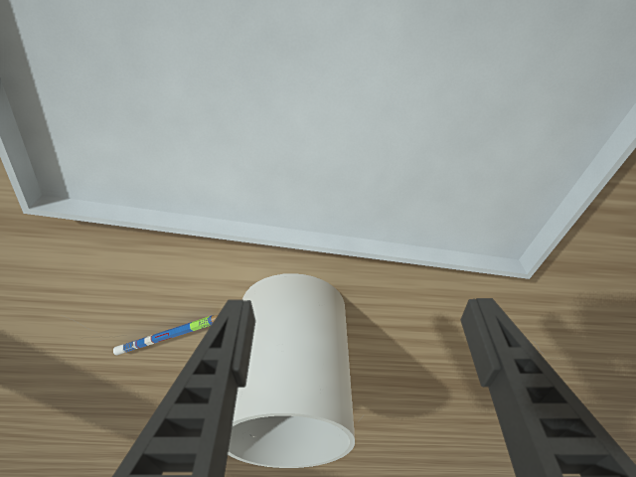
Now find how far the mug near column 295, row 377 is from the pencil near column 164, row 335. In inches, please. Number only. 6
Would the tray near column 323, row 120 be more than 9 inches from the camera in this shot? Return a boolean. false
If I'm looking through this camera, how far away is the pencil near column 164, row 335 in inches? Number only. 12
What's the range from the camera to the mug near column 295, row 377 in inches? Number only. 8
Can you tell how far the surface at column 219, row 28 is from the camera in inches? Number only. 6
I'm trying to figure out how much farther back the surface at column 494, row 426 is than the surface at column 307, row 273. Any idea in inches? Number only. 7
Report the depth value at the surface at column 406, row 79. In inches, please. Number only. 7
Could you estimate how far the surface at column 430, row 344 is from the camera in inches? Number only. 13
